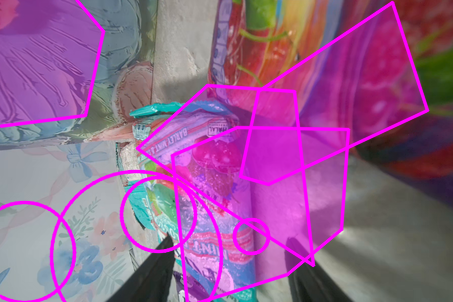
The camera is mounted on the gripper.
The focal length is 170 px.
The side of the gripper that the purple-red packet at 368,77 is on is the right.
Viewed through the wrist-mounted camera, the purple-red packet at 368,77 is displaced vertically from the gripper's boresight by 8 centimetres up.
